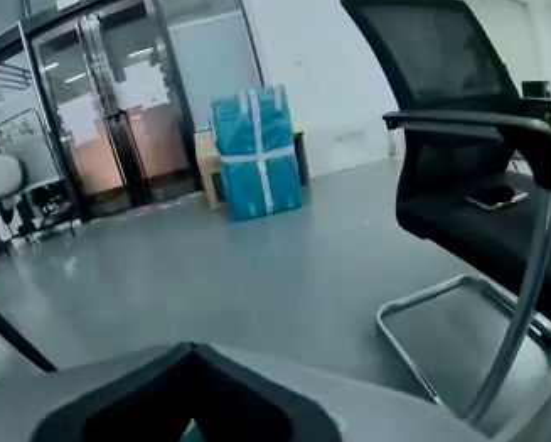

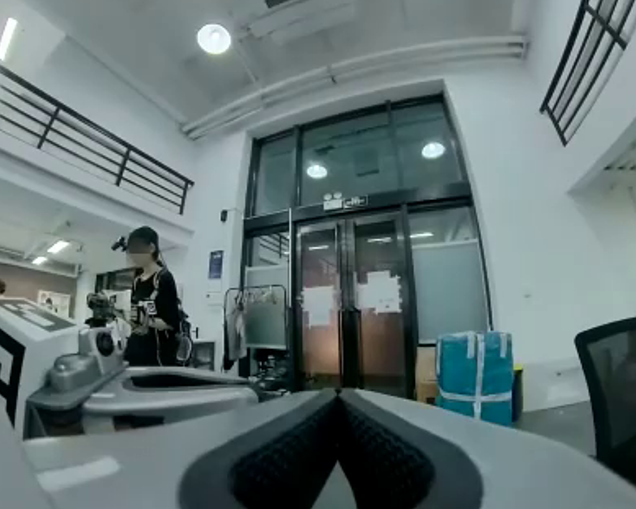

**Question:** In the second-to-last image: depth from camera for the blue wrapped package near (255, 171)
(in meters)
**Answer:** About 1.75 m

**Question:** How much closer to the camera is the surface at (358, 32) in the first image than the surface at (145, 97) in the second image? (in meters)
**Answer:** 1.13 m

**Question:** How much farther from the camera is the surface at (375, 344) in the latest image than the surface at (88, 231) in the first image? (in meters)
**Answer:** 0.61 m

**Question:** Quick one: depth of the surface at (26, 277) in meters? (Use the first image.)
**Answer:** About 1.40 m

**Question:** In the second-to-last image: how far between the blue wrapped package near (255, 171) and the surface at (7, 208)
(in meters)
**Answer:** About 2.87 m

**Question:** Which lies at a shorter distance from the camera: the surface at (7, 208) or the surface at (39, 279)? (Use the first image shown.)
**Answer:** The surface at (39, 279)

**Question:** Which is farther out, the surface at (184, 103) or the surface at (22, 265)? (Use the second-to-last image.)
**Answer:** The surface at (184, 103)

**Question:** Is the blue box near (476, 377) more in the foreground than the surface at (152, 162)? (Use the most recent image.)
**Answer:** Yes

